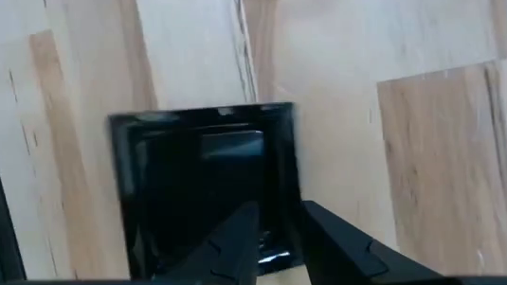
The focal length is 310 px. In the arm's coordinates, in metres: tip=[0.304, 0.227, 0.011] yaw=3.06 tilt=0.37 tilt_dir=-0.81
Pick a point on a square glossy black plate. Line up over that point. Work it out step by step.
Square glossy black plate: pixel (200, 182)
Going straight down, the gripper lands at: (287, 206)
Offset right in the picture ≈ -0.030 m
Offset up in the picture ≈ 0.010 m
Picture right, in the arm's axes = (cos(yaw), sin(yaw)) = (cos(3.06), sin(3.06)) = (-0.997, 0.082)
Picture up, in the arm's axes = (-sin(yaw), cos(yaw)) = (-0.082, -0.997)
Move = offset right · picture right + offset up · picture up = -0.030 · (-0.997, 0.082) + 0.010 · (-0.082, -0.997) = (0.029, -0.012) m
New position = tip + move = (0.304, 0.227) + (0.029, -0.012) = (0.333, 0.215) m
Distance to move = √(0.029² + (-0.012)²) = 0.031 m
Already lined up (within 0.02 m)? 0.031 ≥ 0.02, so no
